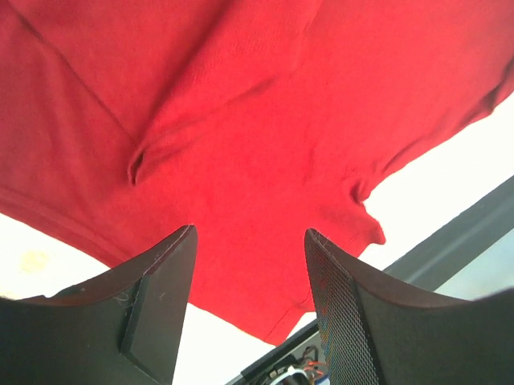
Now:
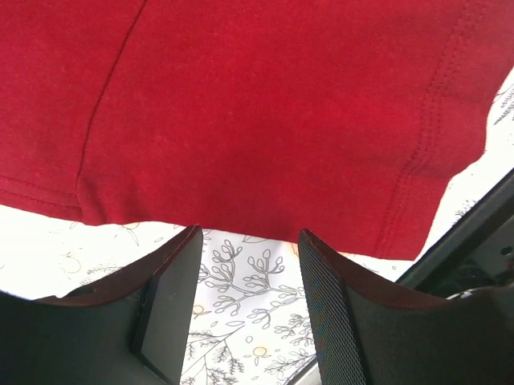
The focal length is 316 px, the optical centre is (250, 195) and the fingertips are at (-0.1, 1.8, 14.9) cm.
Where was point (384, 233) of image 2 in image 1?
[273, 330]
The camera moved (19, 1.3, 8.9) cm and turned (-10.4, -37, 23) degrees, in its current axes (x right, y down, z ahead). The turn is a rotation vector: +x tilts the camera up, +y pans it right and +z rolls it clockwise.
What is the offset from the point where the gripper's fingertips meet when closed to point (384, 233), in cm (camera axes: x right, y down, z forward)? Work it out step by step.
Same point in image 1: (273, 330)
Lens distortion: small
Without the rotation = (273, 330) rotated by (10.4, 37, -23) degrees = (574, 228)
Disparity in x = 574 - 384 = 190 px
Pixels from centre = 574 - 250 = 324 px
Depth = (focal length * move right - pixels from centre * move ahead) / disparity = (316 * 19 - 324 * 8.9) / 190 = (6004 - 2883.6) / 190 = 3120.4 / 190 = 16.4 cm
Right of the camera = (x - centre x) * depth / focal length = (384 - 250) * 16.4 / 316 = 7.0 cm
Down from the camera = (y - centre y) * depth / focal length = (233 - 195) * 16.4 / 316 = 2.0 cm
Offset = (right, down, depth) - fingertips = (7.0, 2.0, 16.4) - (-0.1, 1.8, 14.9) = (7.1, 0.2, 1.5) cm
Is that point where the fingertips would close? no
